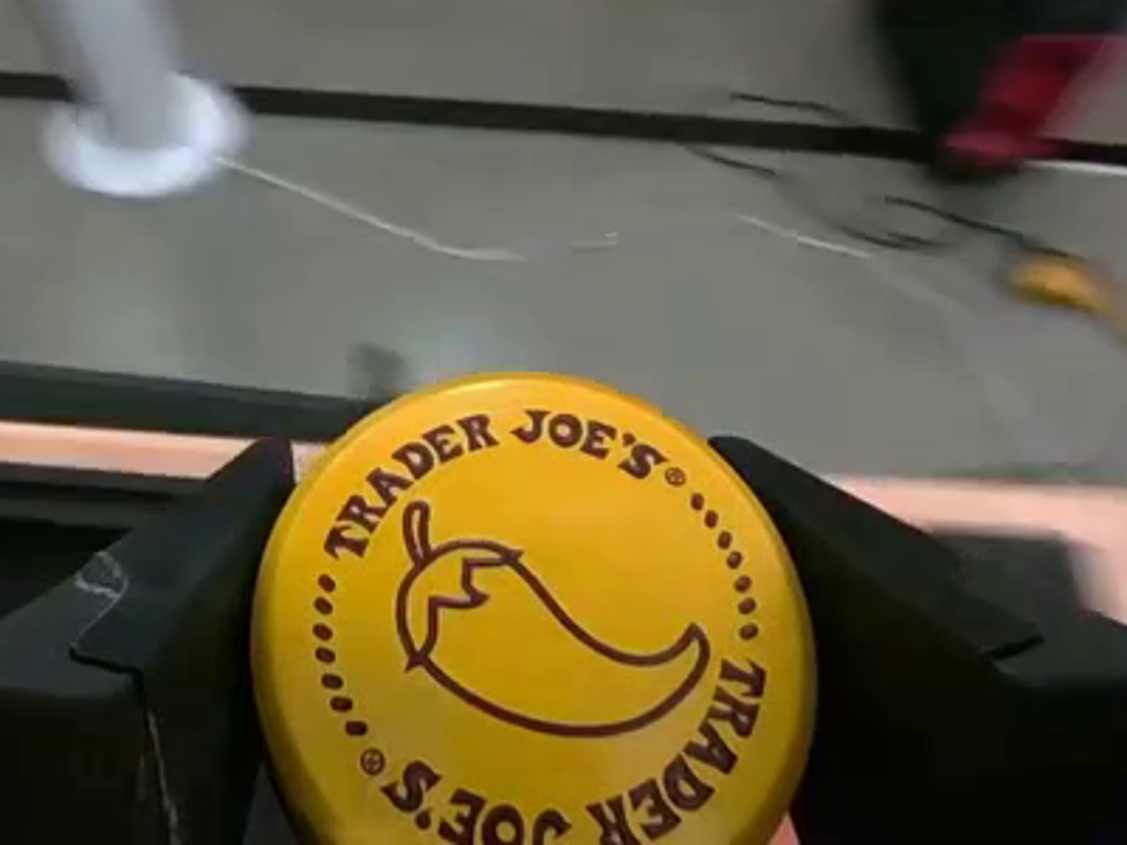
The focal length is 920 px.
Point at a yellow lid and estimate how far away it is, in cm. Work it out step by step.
Position in the image: (533, 646)
Endpoints: (257, 609), (804, 609)
Span in pixels = 804 - 257 = 547 px
Physical span ≈ 4.6 cm
Distance = focal length * physical span / span in pixels = 920 * 4.6 / 547 = 7.7 cm
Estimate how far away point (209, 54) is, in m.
1.709
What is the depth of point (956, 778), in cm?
6.3
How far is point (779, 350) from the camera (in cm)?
133.1
